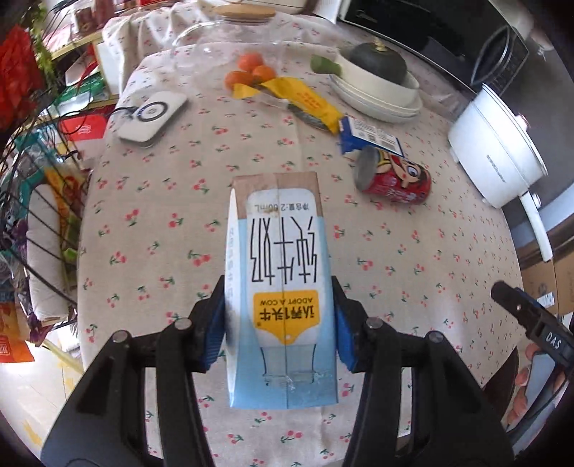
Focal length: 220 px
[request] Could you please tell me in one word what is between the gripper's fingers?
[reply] Package
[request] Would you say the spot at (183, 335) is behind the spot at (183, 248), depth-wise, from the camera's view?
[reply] no
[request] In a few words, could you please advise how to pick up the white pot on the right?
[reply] Grasp its handle and keep it level.
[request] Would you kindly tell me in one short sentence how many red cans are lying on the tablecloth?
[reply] There is one red can lying on the tablecloth.
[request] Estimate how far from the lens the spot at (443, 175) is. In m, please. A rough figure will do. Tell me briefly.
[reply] Its depth is about 0.29 m.
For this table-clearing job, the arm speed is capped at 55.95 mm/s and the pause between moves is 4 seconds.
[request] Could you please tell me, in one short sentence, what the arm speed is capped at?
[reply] The arm speed is capped at 55.95 mm/s.
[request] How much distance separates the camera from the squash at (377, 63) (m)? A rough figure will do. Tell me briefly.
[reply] The depth is 0.24 m.
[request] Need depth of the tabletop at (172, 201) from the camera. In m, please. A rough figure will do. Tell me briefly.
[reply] It's 0.19 m away.
